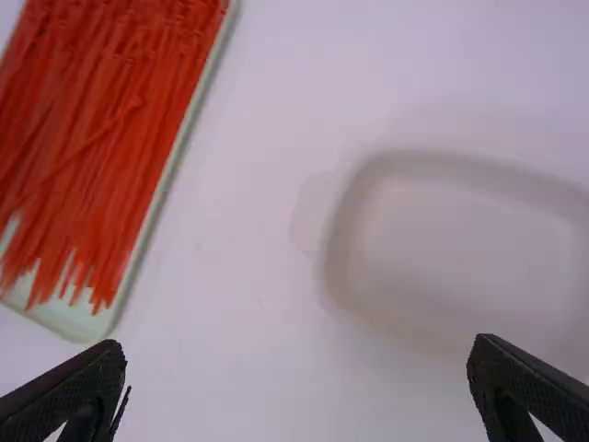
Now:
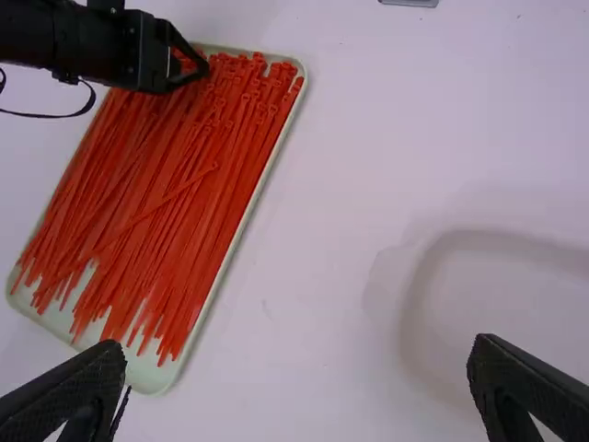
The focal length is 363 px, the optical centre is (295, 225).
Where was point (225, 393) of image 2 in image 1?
[162, 336]
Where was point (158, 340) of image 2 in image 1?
[91, 289]
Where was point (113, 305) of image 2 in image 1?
[42, 257]
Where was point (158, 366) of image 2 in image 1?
[92, 315]
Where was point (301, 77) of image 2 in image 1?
[227, 0]
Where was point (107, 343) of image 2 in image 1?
on the gripper
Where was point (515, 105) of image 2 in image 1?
[452, 19]
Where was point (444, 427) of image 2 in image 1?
[376, 351]
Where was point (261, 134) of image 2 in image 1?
[187, 64]
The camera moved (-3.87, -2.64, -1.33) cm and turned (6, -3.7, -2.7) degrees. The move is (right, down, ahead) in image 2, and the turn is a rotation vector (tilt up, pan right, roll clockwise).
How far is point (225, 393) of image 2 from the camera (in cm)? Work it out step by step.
Same point in image 1: (162, 336)
Lens distortion: small
Without the rotation = (162, 336) rotated by (-6, 3.7, 2.7) degrees = (178, 370)
Disparity in x = 178 - 225 = -47 px
Pixels from centre = 178 - 295 = -117 px
Depth = (focal length * move right - pixels from centre * move ahead) / disparity = (363 * (-3.87) - (-117) * (-1.33)) / (-47) = (-1404.81 - 155.61) / (-47) = -1560.42 / (-47) = 33.2 cm
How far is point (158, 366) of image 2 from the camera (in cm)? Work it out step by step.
Same point in image 1: (92, 315)
Lens distortion: small
Without the rotation = (92, 315) rotated by (-6, 3.7, 2.7) degrees = (111, 343)
Disparity in x = 111 - 158 = -47 px
Pixels from centre = 111 - 295 = -184 px
Depth = (focal length * move right - pixels from centre * move ahead) / disparity = (363 * (-3.87) - (-184) * (-1.33)) / (-47) = (-1404.81 - 244.72) / (-47) = -1649.53 / (-47) = 35.1 cm
